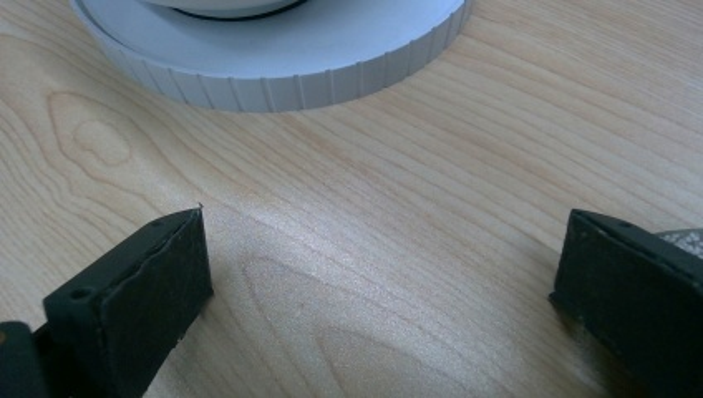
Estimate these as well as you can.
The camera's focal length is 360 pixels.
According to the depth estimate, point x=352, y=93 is 12.2 centimetres from the camera.
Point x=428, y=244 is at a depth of 10.1 centimetres.
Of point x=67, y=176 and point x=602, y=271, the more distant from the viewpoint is point x=67, y=176.
